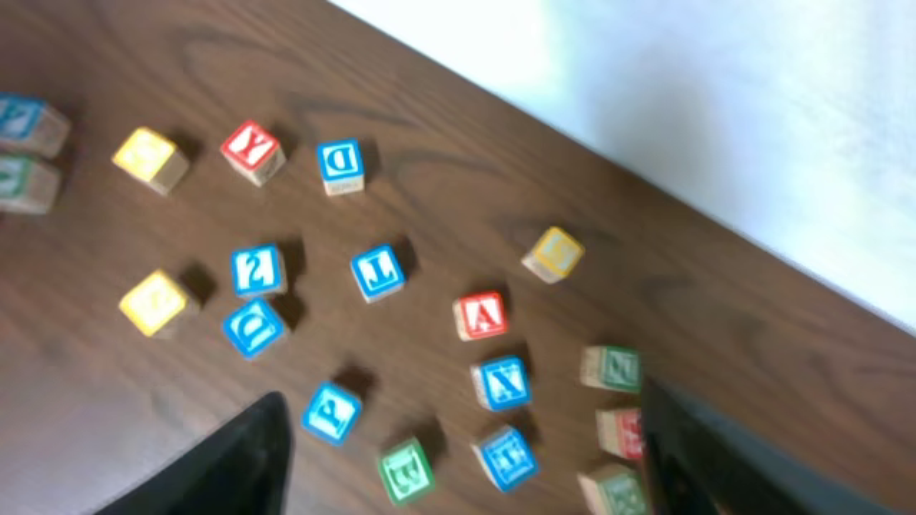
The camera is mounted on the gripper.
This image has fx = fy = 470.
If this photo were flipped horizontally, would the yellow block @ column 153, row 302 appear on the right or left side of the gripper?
right

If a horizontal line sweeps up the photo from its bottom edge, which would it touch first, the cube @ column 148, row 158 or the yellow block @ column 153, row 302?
the yellow block

